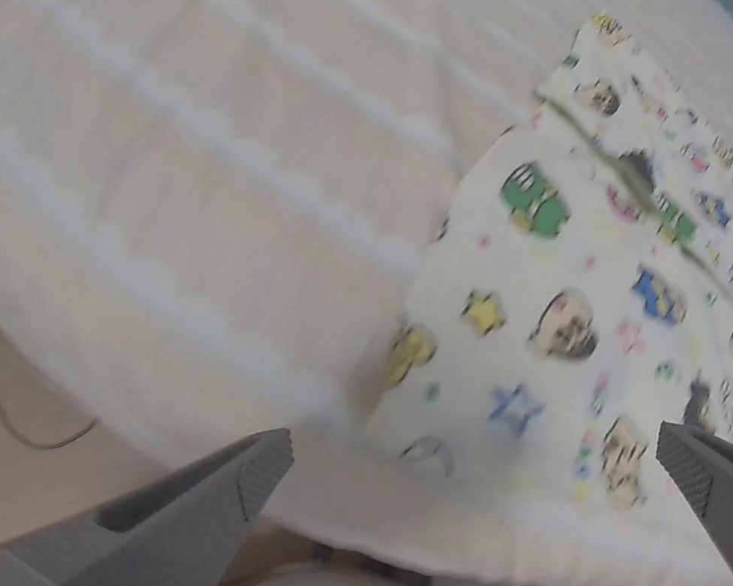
Query: For this image, determine the depth of the surface at (507, 232). In centimeters, please.
Result: 20 cm
Query: For this image, determine the depth of the surface at (649, 150). In centimeters, please.
Result: 27 cm
Query: For this image, determine the depth of the surface at (618, 324). In centimeters, please.
Result: 20 cm
